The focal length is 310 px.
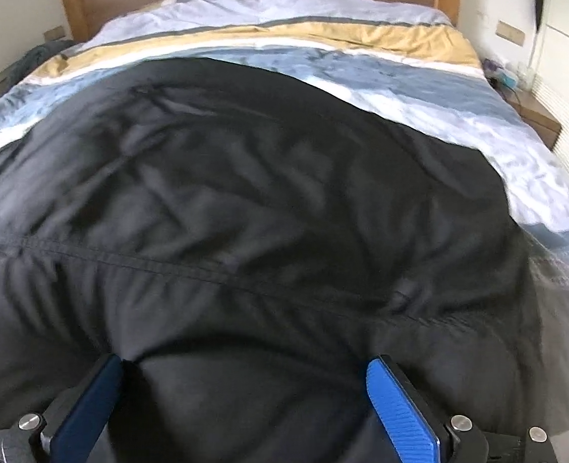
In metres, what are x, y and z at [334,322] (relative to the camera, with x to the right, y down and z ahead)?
(0.019, 0.034, 0.113)

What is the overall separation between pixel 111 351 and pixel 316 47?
2.968 feet

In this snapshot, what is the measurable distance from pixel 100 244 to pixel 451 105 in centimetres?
66.9

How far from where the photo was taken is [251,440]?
86 mm

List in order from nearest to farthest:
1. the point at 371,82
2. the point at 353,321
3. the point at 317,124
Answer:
1. the point at 353,321
2. the point at 317,124
3. the point at 371,82

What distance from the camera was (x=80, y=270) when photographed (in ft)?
0.35

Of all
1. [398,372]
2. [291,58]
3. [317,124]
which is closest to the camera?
[398,372]

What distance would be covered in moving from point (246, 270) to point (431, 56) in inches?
40.46

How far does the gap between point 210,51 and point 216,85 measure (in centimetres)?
72.3

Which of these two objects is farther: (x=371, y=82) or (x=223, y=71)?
(x=371, y=82)

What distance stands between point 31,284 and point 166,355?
69mm

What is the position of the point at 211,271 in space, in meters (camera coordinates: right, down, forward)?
(-0.027, 0.015, 0.111)

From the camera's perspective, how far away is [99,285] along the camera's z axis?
0.351 ft

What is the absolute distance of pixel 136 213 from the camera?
0.401 ft

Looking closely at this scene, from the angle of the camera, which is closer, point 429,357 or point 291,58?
point 429,357

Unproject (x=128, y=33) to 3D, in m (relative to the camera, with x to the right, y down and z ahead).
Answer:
(-0.571, -0.809, 0.931)

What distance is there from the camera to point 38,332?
0.306 feet

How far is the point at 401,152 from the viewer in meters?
0.20

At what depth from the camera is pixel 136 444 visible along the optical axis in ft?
0.26

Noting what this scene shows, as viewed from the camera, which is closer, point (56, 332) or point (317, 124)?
point (56, 332)

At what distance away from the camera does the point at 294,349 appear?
107 millimetres

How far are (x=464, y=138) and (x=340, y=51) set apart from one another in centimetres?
49.2

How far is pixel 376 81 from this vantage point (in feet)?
1.93
